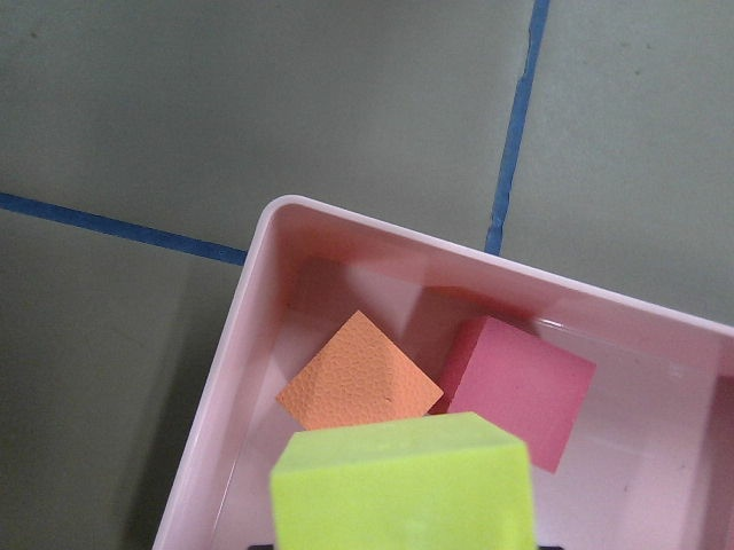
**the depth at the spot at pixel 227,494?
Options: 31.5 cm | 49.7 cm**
31.5 cm

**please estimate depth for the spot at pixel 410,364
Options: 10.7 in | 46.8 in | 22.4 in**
10.7 in

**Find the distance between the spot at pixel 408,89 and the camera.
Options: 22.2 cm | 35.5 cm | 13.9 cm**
35.5 cm

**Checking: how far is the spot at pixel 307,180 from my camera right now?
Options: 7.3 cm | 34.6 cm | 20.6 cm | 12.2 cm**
34.6 cm

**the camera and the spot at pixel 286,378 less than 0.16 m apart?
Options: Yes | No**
No

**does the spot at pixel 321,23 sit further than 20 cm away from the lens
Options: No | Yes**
Yes

